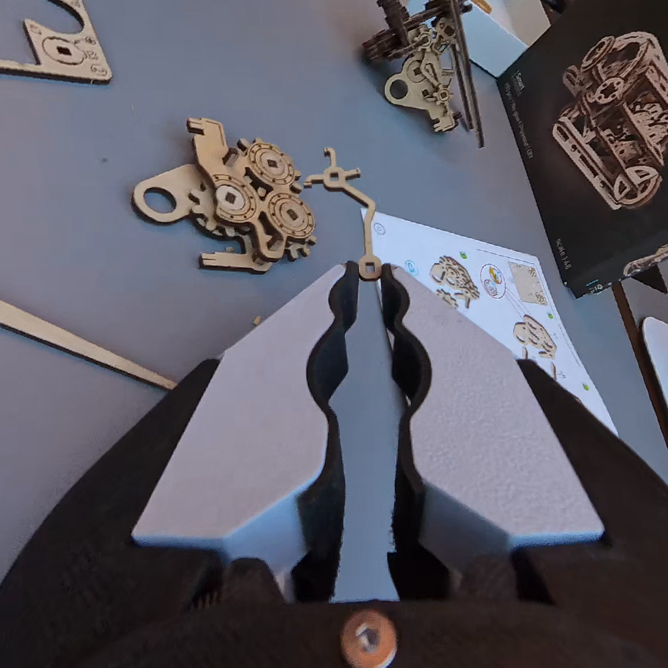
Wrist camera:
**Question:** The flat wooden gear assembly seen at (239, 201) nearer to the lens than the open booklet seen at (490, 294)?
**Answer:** yes

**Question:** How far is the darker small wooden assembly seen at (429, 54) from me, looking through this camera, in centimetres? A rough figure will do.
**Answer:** About 24 centimetres from the camera.

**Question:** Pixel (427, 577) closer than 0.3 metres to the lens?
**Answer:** yes

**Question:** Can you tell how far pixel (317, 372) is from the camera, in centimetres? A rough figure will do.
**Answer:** 10 centimetres.

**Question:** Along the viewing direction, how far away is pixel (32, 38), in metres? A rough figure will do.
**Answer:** Maybe 0.16 metres.

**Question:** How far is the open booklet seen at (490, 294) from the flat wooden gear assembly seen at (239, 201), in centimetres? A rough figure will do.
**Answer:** The distance is about 14 centimetres.

